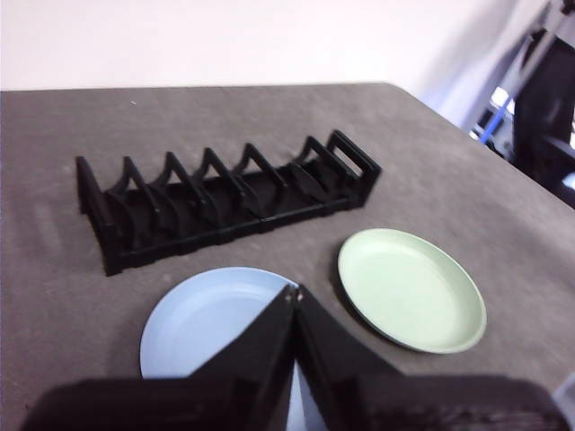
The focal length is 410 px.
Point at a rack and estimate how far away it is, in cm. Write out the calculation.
Pixel: (225, 193)
Opposite edges: (88, 216), (372, 187)
Size in the image = sqrt((372 - 88)^2 + (216 - 187)^2) = 285 px
Physical size ≈ 40.3 cm
Depth = focal length * physical size / size in the image = 410 * 40.3 / 285 = 58.0 cm
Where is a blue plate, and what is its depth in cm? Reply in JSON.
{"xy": [210, 319], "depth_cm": 43.8}
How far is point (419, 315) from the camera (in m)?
0.53
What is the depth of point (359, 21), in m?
0.96
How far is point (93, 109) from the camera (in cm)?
67.3
